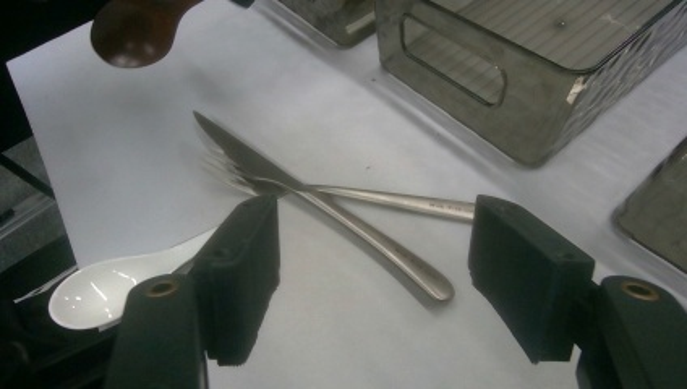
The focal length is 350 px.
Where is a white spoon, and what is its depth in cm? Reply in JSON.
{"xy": [86, 303], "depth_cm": 20.3}
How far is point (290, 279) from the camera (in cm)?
20.9
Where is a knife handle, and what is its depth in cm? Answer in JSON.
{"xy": [425, 276], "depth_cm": 18.9}
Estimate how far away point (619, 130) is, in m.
0.224
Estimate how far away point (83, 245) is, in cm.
24.8
